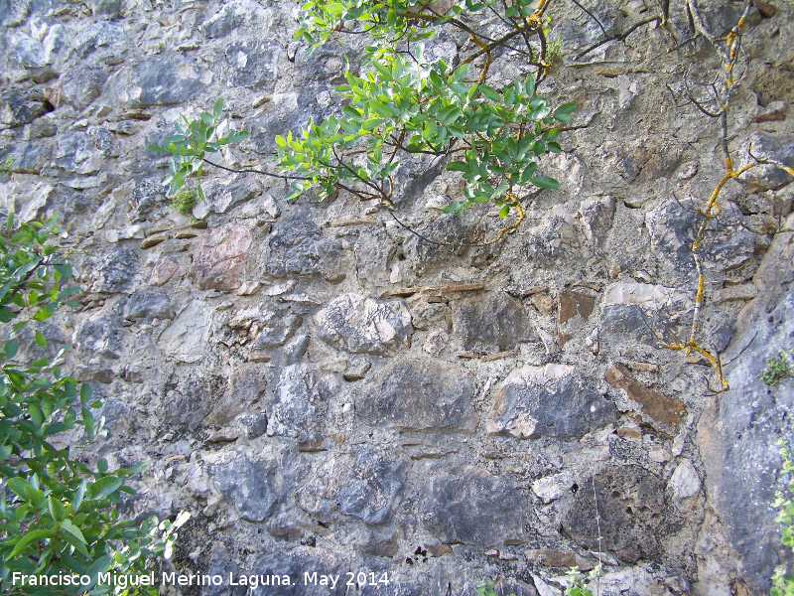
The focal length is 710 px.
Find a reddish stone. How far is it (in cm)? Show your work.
Position in the image: (221, 258)
Edges: (201, 288), (242, 225)
Apparent size = √((242 - 201)² + (288 - 225)²) = 75 px
Physical size ≈ 21.4 cm
Depth = focal length · physical size / apparent size = 710 · 21.4 / 75 = 202.6 cm
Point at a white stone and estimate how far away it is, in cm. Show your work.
Position in the image: (188, 333)
Edges: (173, 358), (205, 304)
Apparent size = √((205 - 173)² + (358 - 304)²) = 63 px
Physical size ≈ 17.7 cm
Depth = focal length · physical size / apparent size = 710 · 17.7 / 63 = 199.5 cm
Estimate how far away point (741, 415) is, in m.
1.49
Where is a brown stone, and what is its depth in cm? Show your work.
Position in the image: (646, 396)
Edges: (607, 371), (680, 419)
Apparent size = √((680 - 607)² + (419 - 371)²) = 87 px
Physical size ≈ 19.5 cm
Depth = focal length · physical size / apparent size = 710 · 19.5 / 87 = 159.1 cm
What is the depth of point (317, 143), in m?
1.72
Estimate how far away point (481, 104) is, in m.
1.62
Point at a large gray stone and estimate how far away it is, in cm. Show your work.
Position in the image: (548, 404)
Edges: (492, 405), (613, 404)
Apparent size = √((613 - 492)² + (405 - 404)²) = 121 px
Physical size ≈ 28.2 cm
Depth = focal length · physical size / apparent size = 710 · 28.2 / 121 = 165.5 cm
